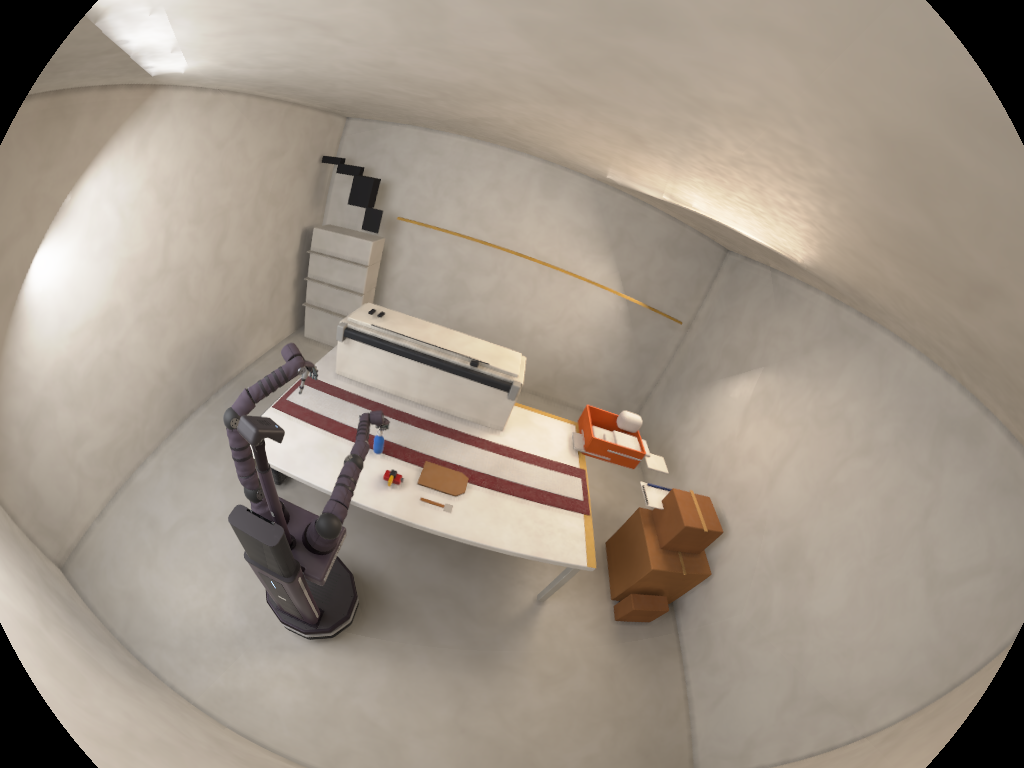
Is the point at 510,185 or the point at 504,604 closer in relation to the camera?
the point at 504,604

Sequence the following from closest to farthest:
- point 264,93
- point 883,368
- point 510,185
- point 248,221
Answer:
point 883,368 < point 264,93 < point 248,221 < point 510,185

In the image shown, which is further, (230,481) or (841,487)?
(230,481)

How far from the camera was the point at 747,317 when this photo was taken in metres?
2.87

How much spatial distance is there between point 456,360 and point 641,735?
10.434 ft

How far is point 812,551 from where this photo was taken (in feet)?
4.63

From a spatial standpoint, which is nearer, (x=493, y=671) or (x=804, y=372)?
(x=493, y=671)

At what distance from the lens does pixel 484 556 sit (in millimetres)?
2476

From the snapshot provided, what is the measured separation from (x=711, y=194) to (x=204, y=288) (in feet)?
12.92

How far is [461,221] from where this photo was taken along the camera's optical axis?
3600mm

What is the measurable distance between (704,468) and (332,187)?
5357 millimetres

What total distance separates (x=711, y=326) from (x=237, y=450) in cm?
433.8

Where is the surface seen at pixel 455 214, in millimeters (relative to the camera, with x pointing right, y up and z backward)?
(-652, 1956, -3560)

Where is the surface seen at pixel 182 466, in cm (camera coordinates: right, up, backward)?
(-281.8, -70.5, -187.4)

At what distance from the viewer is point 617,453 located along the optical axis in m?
2.72

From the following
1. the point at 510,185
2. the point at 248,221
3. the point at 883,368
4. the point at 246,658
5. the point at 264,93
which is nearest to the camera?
the point at 246,658

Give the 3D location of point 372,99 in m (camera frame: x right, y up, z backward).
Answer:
(-1.063, 2.167, -1.797)

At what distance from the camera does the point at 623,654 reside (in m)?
1.99

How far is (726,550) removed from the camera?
2204 mm

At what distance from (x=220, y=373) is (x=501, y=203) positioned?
3.61 meters

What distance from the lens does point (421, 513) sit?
1.81 m

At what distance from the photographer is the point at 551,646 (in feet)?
6.42

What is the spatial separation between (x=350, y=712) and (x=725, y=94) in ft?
10.06
